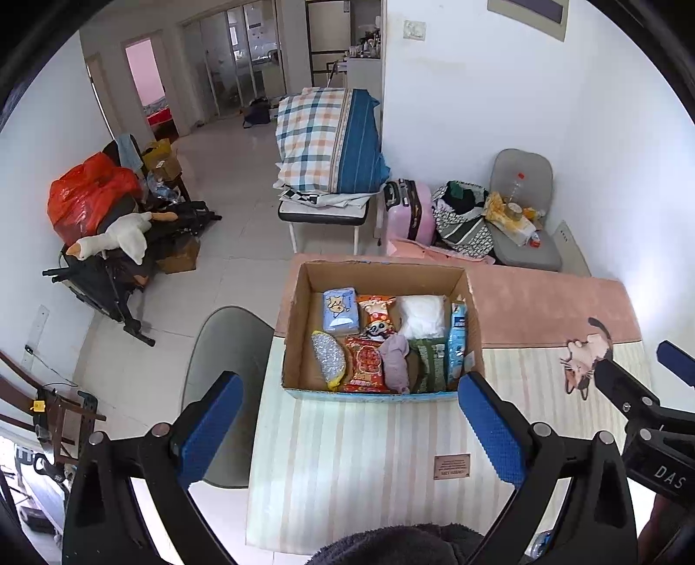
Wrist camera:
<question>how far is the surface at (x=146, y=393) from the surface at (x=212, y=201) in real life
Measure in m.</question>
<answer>1.612 m</answer>
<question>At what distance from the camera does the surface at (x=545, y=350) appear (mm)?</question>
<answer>503 mm</answer>
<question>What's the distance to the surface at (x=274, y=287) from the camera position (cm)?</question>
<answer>146.6 cm</answer>
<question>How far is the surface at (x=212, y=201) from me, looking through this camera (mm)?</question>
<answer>1968 mm</answer>
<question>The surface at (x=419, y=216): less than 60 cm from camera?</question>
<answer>no</answer>
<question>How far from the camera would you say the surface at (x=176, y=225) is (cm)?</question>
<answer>144.6 cm</answer>
